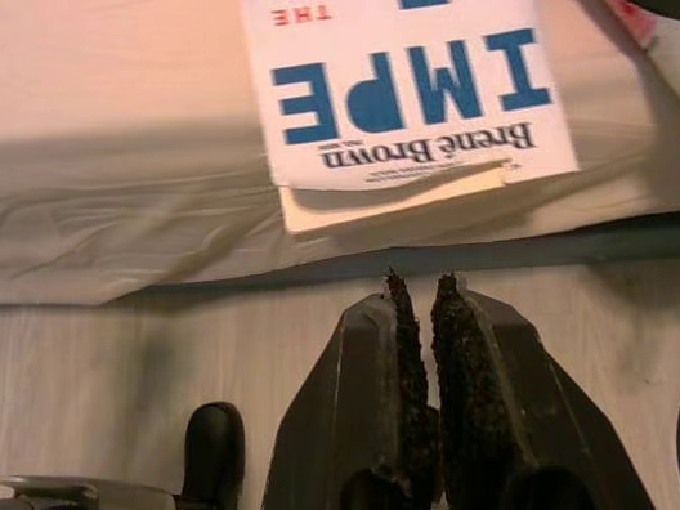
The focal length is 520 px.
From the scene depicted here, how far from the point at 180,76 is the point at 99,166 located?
8.4 centimetres

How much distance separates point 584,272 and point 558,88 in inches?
18.24

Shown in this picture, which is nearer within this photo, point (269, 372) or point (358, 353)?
point (358, 353)

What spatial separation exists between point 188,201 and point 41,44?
0.12m

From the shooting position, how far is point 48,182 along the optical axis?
0.34m

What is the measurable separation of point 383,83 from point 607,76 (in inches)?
4.69

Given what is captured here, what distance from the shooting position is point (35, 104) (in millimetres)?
304

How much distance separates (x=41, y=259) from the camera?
1.505ft

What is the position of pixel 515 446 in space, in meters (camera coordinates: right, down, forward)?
(0.021, 0.023, 0.060)

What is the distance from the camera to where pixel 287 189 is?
0.841ft

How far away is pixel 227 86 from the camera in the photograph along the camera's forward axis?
284mm

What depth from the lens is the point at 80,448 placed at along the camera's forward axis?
0.69 meters

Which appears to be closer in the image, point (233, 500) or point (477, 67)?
point (477, 67)

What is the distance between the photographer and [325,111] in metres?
0.26

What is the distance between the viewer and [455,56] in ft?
0.87

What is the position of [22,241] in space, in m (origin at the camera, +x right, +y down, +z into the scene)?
(-0.251, -0.010, 0.424)

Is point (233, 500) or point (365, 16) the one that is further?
point (233, 500)

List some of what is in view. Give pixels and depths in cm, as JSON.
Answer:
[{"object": "book", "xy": [401, 67], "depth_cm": 26.2}, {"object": "pale floor", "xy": [112, 359], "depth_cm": 71.0}]
